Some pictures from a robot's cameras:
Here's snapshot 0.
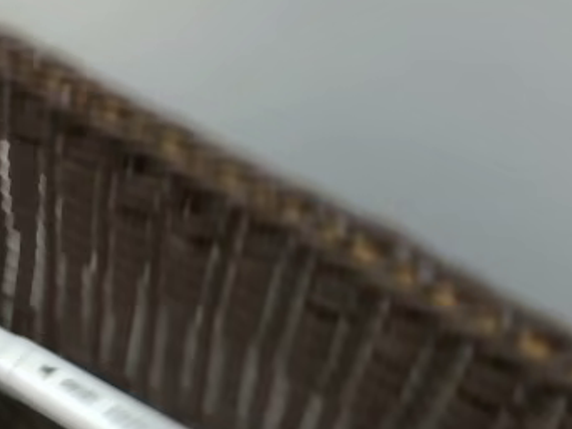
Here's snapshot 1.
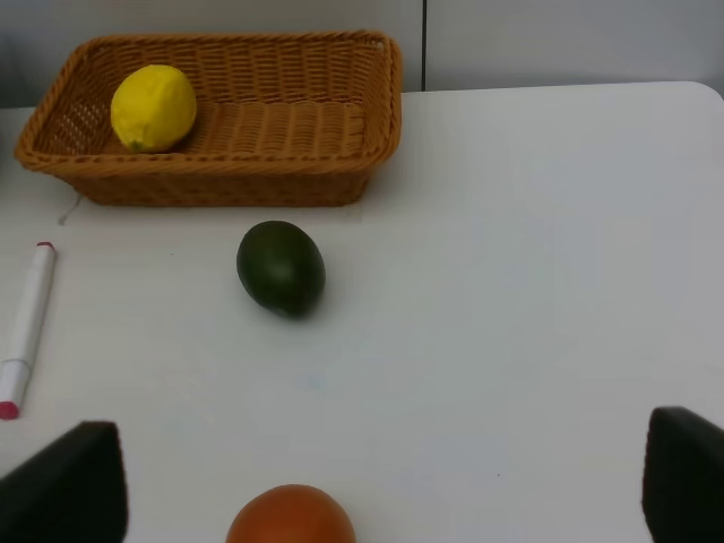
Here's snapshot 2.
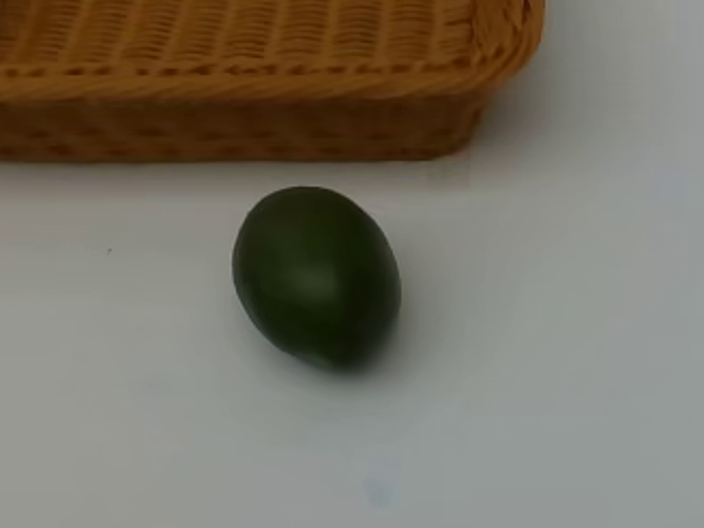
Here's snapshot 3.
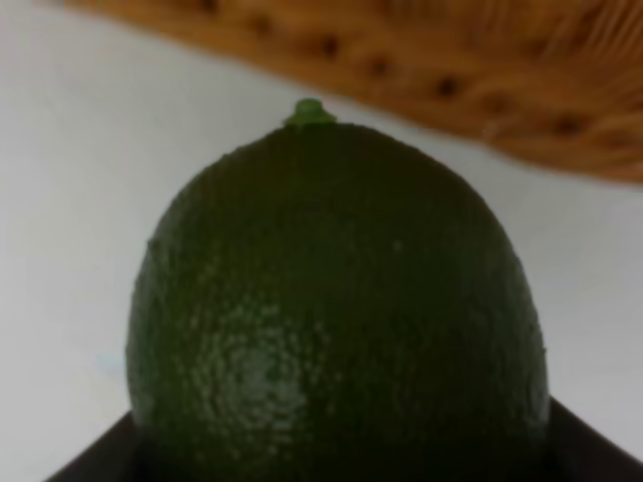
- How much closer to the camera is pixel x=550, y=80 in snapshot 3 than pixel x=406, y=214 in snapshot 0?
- 14.7 centimeters
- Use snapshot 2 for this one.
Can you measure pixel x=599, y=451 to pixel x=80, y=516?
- 18.6 centimeters
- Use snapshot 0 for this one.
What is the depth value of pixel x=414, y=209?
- 33.0 centimeters
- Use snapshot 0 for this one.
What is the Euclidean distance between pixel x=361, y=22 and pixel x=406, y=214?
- 6.9 centimeters
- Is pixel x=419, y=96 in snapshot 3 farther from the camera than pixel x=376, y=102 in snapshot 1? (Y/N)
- N
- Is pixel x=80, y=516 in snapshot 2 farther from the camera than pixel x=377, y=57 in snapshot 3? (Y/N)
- Y
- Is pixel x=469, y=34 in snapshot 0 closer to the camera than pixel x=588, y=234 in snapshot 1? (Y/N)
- Y
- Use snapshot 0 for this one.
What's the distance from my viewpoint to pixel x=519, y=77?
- 27.9 centimeters
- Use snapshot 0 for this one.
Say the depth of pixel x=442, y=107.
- 30.0 centimeters
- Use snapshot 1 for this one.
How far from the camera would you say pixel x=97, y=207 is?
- 59.8 centimeters
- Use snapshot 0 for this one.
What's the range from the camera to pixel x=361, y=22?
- 29.8 centimeters
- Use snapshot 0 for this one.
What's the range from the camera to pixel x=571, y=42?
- 26.5 centimeters
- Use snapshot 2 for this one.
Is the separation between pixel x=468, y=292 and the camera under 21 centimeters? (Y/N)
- N
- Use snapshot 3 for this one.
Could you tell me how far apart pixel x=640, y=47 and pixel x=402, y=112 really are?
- 8.6 centimeters
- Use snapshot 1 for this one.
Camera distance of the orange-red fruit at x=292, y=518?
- 33.5 centimeters
